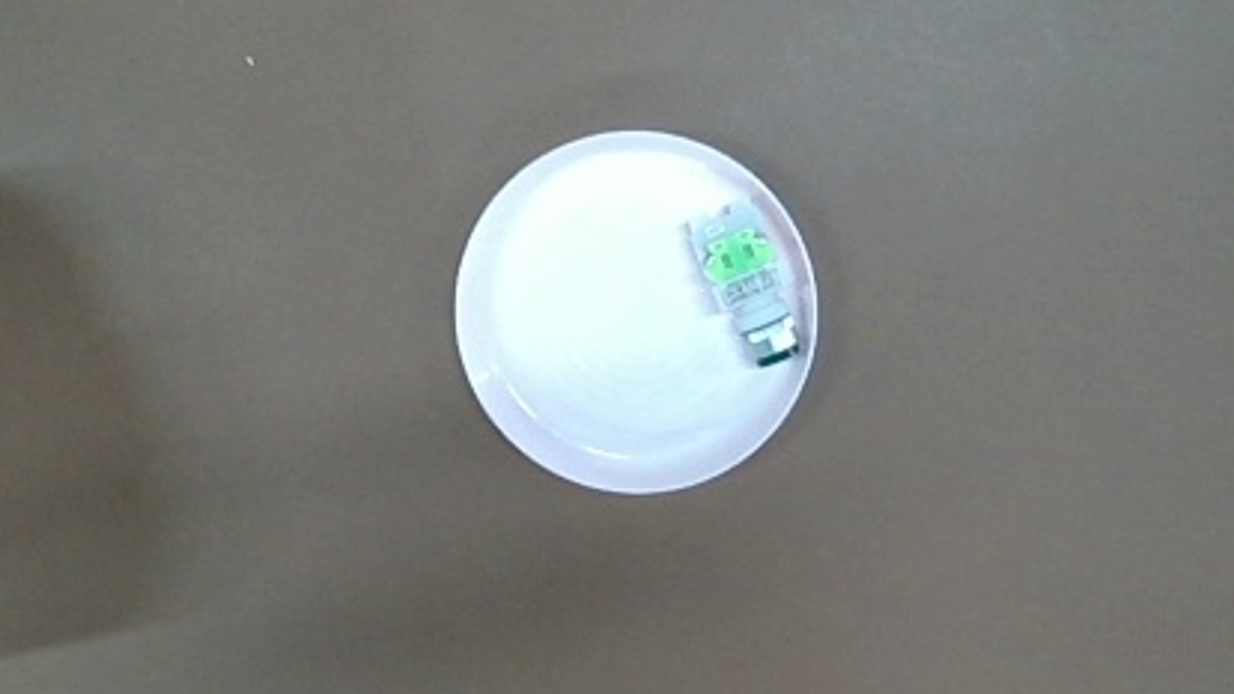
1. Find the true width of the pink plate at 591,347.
18.5 centimeters
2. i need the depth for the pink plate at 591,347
60.2 centimeters
